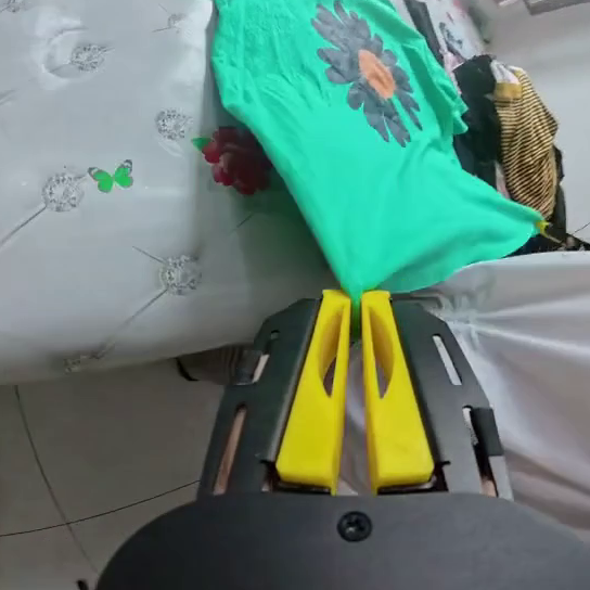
In this photo, of pixel 552,167 and pixel 192,183, the one closer to the camera is pixel 192,183.
From where the picture was taken, pixel 491,48 is about 156 centimetres away.
The range from the camera to pixel 313,549 is 4 centimetres.
The distance of pixel 313,549 from pixel 290,253 is about 29 centimetres.
